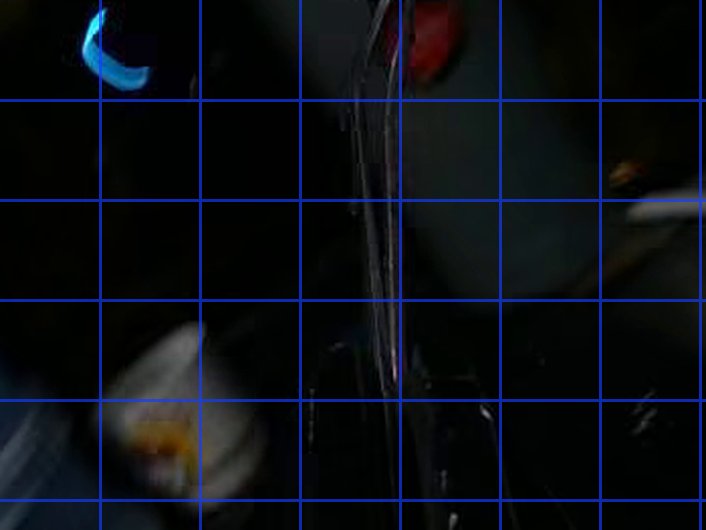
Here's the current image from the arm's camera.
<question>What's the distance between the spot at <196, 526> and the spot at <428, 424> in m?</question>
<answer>0.464 metres.</answer>
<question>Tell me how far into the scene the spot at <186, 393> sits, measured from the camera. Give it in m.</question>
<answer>0.495 metres.</answer>
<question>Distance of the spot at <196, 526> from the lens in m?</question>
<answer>0.512 metres.</answer>
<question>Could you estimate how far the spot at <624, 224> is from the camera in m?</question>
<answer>0.503 metres.</answer>
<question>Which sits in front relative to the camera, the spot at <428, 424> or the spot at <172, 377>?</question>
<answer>The spot at <428, 424>.</answer>
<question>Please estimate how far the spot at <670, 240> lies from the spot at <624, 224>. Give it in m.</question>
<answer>0.042 metres.</answer>
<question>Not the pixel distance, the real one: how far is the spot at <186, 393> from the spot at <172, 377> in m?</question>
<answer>0.015 metres.</answer>
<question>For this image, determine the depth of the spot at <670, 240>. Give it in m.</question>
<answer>0.523 metres.</answer>
